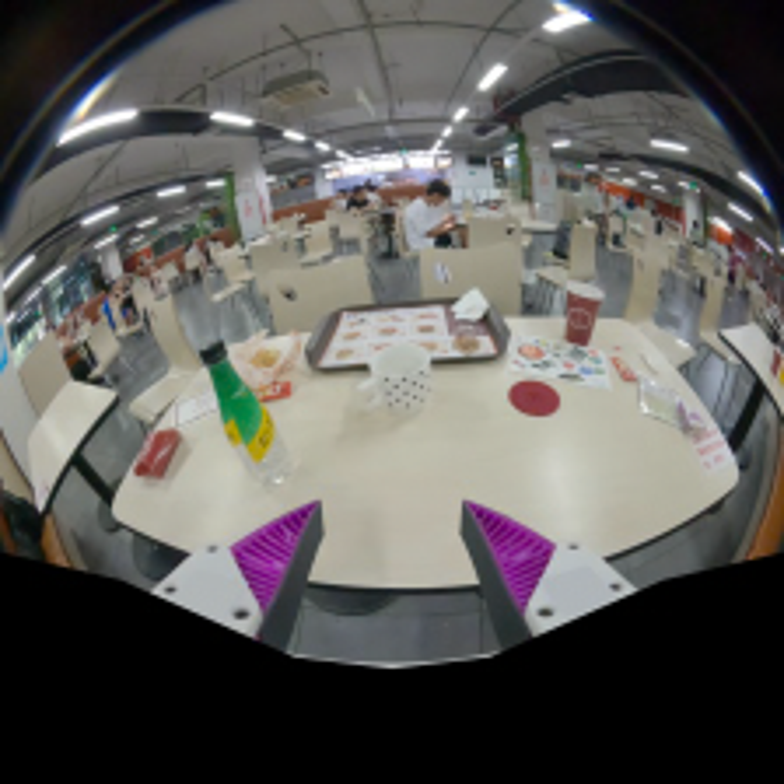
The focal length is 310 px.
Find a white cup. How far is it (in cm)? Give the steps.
Pixel: (400, 379)
Edges: (369, 379), (428, 379)
Size in the image = 428 - 369 = 59 px
True size ≈ 8.4 cm
Distance from the camera = focal length × true size / size in the image = 310 × 8.4 / 59 = 44.1 cm
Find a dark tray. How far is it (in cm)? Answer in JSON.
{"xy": [495, 323], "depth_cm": 62.1}
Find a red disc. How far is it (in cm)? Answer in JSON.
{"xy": [533, 397], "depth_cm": 46.7}
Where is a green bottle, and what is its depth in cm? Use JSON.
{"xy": [250, 425], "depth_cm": 32.8}
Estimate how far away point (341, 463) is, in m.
0.408
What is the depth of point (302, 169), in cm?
584.8
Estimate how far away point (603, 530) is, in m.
0.266
